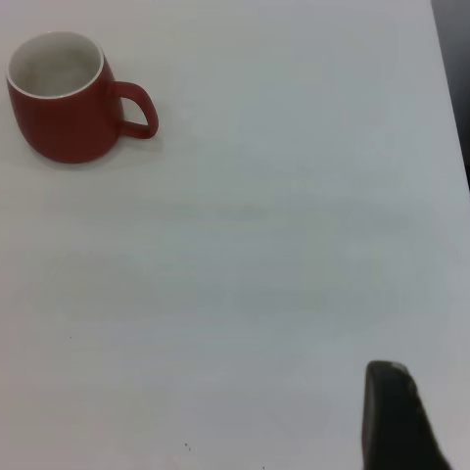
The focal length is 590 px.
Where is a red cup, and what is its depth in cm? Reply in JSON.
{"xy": [62, 98], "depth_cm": 48.6}
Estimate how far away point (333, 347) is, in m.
0.496
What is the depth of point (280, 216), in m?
0.554
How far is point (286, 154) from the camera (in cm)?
58.9
